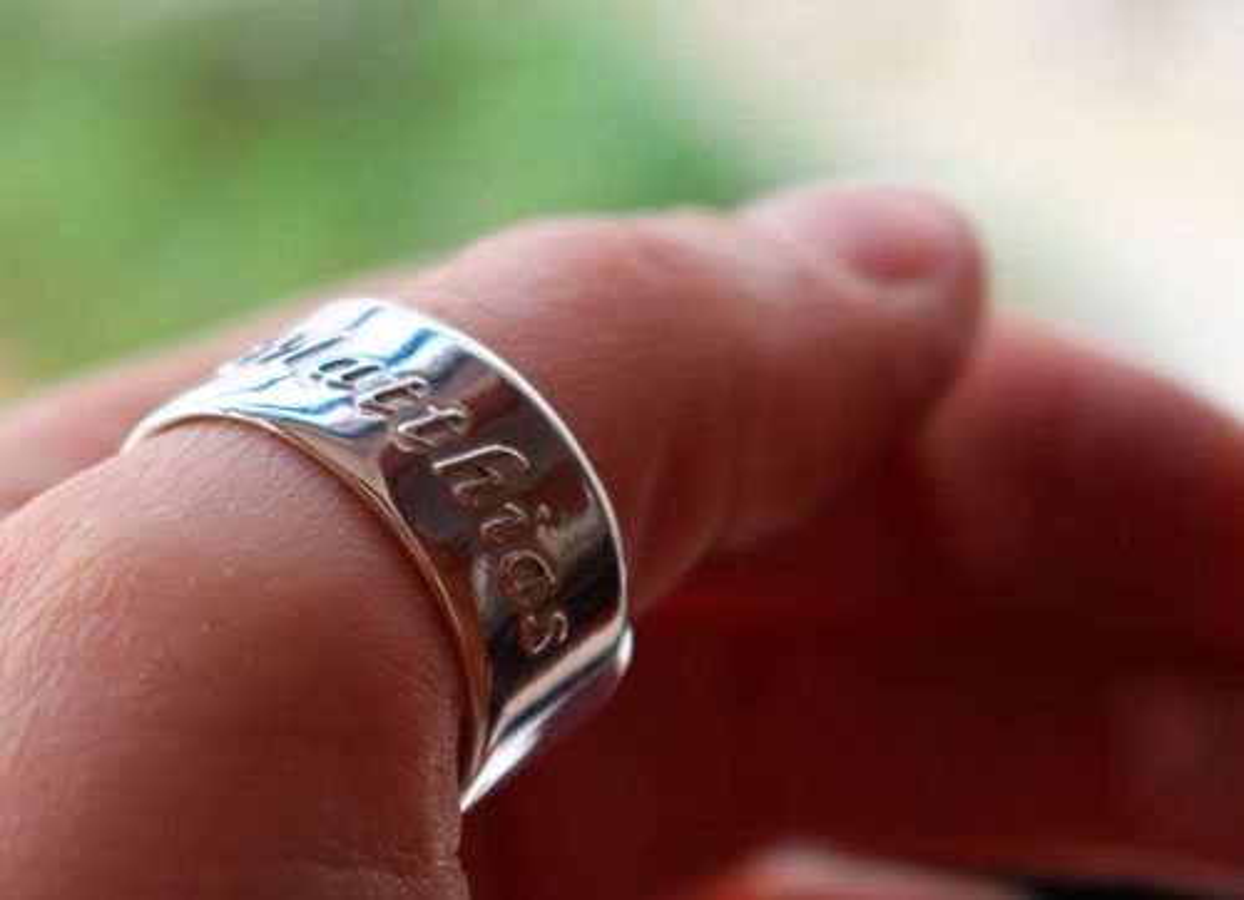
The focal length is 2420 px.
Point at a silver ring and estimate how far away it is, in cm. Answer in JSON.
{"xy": [456, 503], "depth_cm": 9.9}
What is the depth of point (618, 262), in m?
0.116
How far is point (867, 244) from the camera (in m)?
0.136
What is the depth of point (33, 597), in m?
0.095
